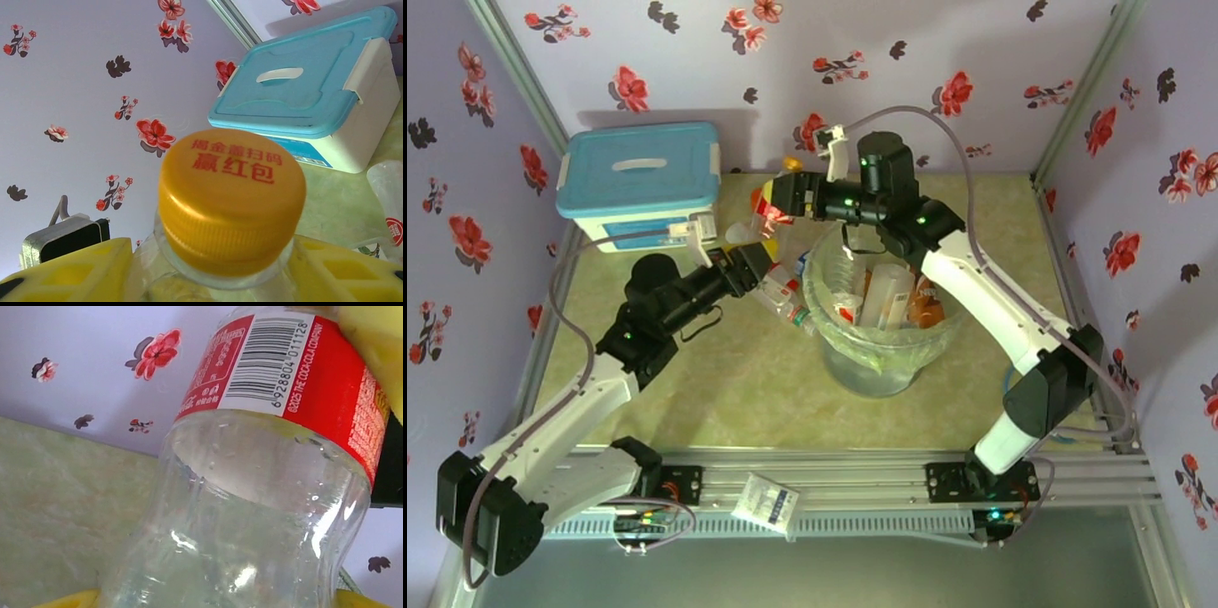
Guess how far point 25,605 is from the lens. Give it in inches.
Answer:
about 15.3 in
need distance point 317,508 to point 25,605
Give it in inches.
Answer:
about 16.3 in
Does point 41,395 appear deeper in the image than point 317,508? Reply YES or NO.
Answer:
YES
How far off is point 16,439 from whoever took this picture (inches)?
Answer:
about 22.3 in
